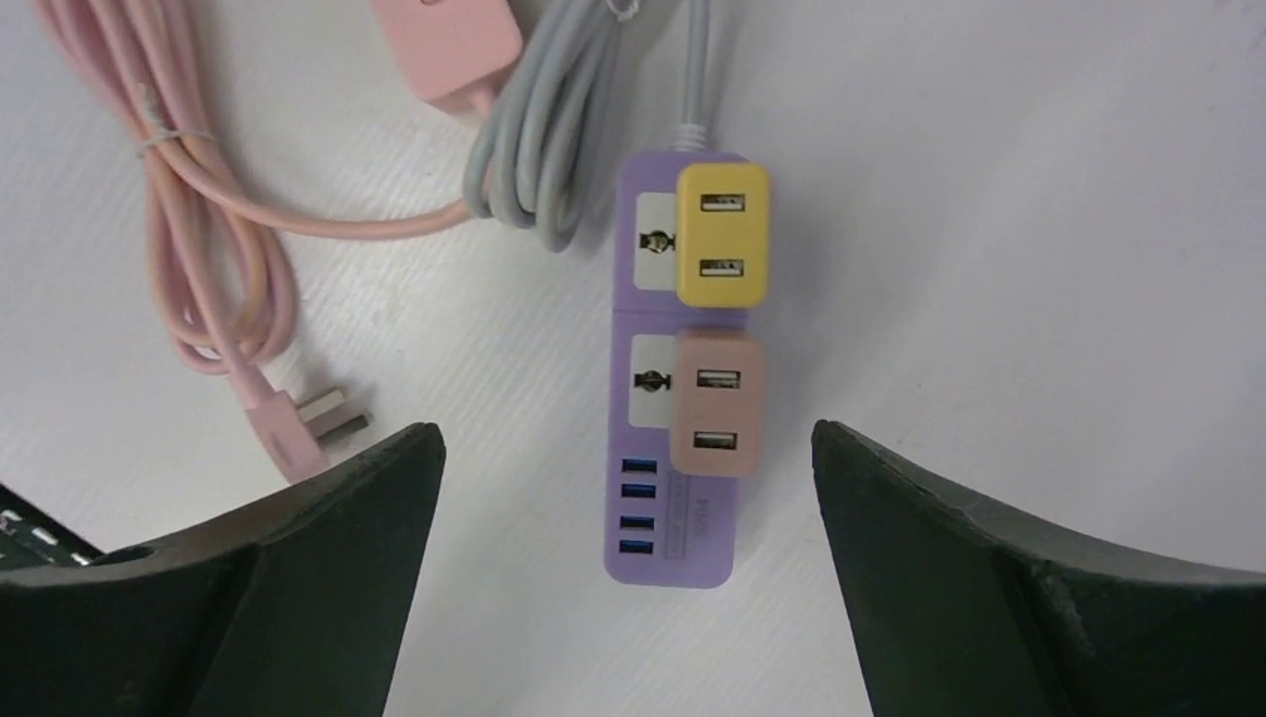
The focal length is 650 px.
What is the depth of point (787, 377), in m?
0.26
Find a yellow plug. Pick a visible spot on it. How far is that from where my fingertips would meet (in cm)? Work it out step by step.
Where the fingertips would meet: at (622, 433), depth ≈ 15.0 cm
Yellow plug: at (723, 190), depth ≈ 17.8 cm
Forward = object depth - fingertip depth = 17.8 - 15.0 = 2.8 cm
Right of the fingertips ≈ 2.7 cm
Down from the fingertips ≈ -6.4 cm
Total distance = sqrt(forward^2 + right^2 + down^2) = sqrt(2.8^2 + 2.7^2 + (-6.4)^2) = 7.5 cm
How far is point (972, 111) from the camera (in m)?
0.24
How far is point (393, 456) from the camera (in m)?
0.12
